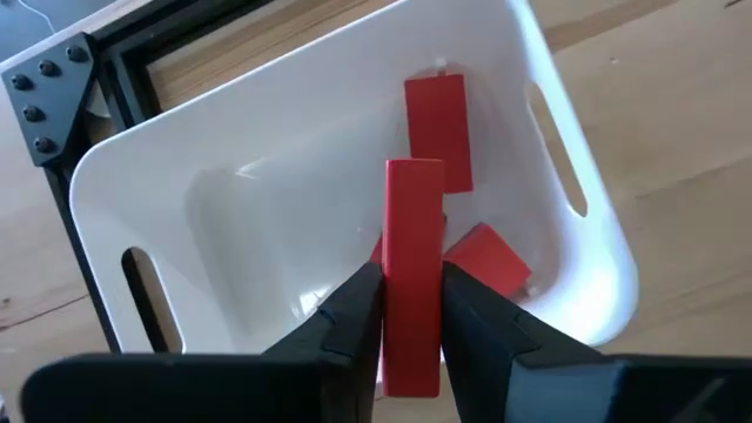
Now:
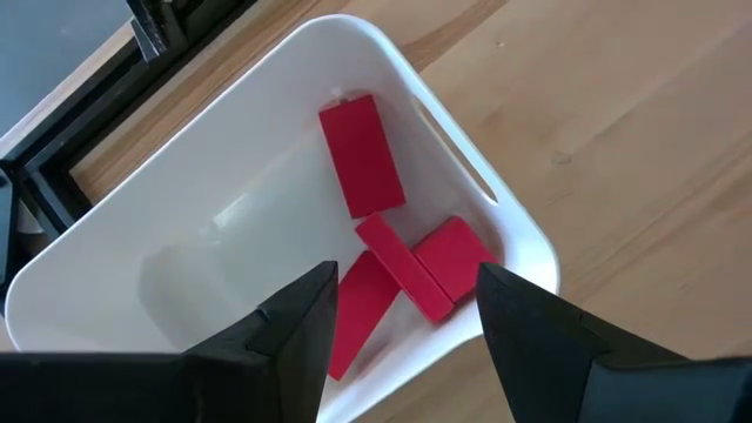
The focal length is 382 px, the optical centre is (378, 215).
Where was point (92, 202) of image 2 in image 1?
[161, 103]
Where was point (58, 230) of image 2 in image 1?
[124, 120]
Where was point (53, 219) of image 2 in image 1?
[122, 108]
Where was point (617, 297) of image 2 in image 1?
[651, 346]
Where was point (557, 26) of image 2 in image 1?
[678, 59]
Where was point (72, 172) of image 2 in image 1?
[149, 67]
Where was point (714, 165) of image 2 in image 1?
out of view
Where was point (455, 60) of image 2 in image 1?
[562, 64]
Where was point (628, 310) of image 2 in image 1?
hidden
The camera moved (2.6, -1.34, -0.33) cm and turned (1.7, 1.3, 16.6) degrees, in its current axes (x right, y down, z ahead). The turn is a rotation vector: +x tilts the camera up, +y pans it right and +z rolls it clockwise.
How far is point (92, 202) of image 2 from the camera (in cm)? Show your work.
Same point in image 1: (161, 103)
Lens distortion: small
Without the rotation = (161, 103) rotated by (-1.7, -1.3, -16.6) degrees = (129, 182)
Shift in x = 129 - 92 = 37 px
Pixels from centre = 129 - 378 = -249 px
Depth = (focal length * move right - pixels from centre * move ahead) / shift = (382 * 2.6 - (-249) * (-0.33)) / 37 = (993.2 - 82.17) / 37 = 911.03 / 37 = 24.6 cm
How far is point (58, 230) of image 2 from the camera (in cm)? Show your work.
Same point in image 1: (124, 120)
Lens distortion: small
Without the rotation = (124, 120) rotated by (-1.7, -1.3, -16.6) degrees = (97, 209)
Shift in x = 97 - 58 = 39 px
Pixels from centre = 97 - 378 = -281 px
Depth = (focal length * move right - pixels from centre * move ahead) / shift = (382 * 2.6 - (-281) * (-0.33)) / 39 = (993.2 - 92.73) / 39 = 900.47 / 39 = 23.1 cm
